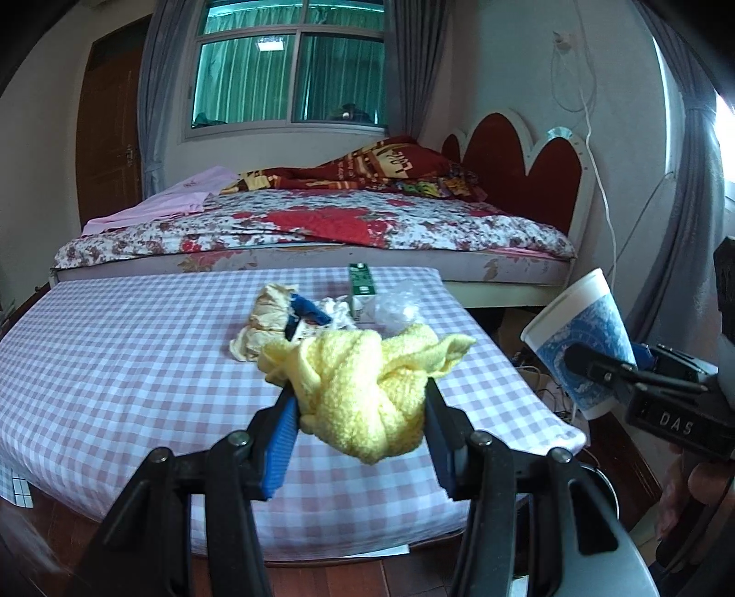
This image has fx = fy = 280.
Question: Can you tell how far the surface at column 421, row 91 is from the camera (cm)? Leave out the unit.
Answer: 159.1

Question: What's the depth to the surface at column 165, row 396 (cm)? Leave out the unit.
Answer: 28.3

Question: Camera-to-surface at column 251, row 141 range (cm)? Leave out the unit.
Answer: 167.0

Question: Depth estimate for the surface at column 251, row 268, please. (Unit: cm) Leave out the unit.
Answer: 67.7

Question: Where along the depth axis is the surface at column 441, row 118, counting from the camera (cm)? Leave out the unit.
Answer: 176.7

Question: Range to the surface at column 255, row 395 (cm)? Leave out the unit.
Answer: 31.0

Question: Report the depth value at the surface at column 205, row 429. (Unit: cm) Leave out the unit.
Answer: 25.6

